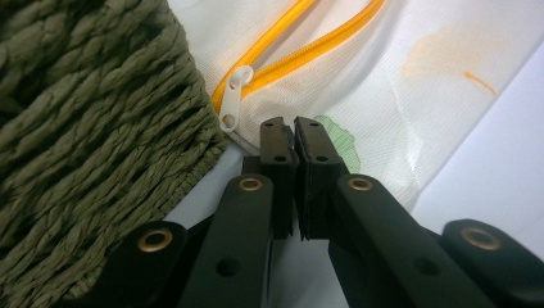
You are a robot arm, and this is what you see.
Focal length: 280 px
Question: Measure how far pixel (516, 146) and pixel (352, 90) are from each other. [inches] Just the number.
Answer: 2.9

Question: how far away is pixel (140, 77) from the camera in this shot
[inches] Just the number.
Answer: 2.5

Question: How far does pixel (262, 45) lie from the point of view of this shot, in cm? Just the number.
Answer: 13.2

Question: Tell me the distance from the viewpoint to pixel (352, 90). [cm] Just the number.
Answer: 12.5

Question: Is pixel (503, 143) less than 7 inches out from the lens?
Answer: Yes

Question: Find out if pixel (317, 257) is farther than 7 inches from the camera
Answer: No

